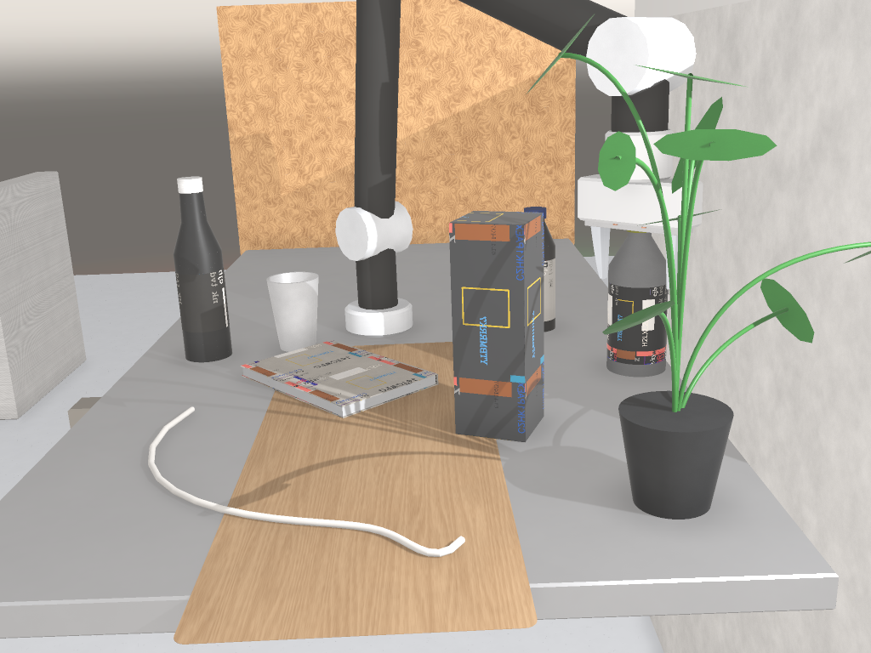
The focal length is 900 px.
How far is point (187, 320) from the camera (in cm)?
114.2
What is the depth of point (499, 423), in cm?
87.9
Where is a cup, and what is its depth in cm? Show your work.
Position in the image: (294, 308)
Opposite edges: (291, 272), (306, 346)
Apparent size = √((306 − 291)² + (346 − 272)²) = 76 px
True size ≈ 10.5 cm
Distance from the camera = focal length × true size / apparent size = 900 × 10.5 / 76 = 124.3 cm
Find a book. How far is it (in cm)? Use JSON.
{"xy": [339, 377], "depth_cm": 103.5}
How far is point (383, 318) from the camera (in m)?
1.22
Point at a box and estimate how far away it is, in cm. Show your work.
Position in the image: (498, 323)
Opposite edges: (496, 211), (497, 438)
Apparent size = √((497 − 496)² + (438 − 211)²) = 227 px
True size ≈ 22.1 cm
Distance from the camera = focal length × true size / apparent size = 900 × 22.1 / 227 = 87.6 cm
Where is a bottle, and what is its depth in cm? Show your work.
Position in the image: (200, 280)
Opposite edges: (189, 177), (209, 361)
Apparent size = √((209 − 189)² + (361 − 177)²) = 185 px
True size ≈ 23.3 cm
Distance from the camera = focal length × true size / apparent size = 900 × 23.3 / 185 = 113.4 cm
